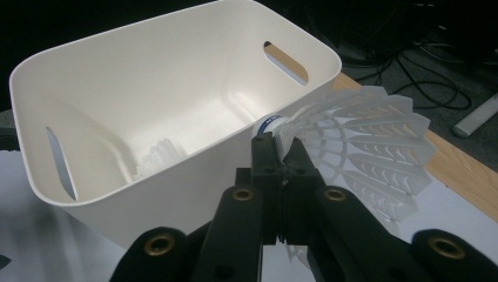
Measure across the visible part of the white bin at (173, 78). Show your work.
Physical size ~ 22.8 cm
Edges: (26, 164), (331, 81)
Size in pixels = sqrt((331 - 26)**2 + (164 - 81)**2) = 316 px
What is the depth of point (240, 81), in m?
0.383
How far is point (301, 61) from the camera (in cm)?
28.3
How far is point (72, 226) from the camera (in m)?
0.282
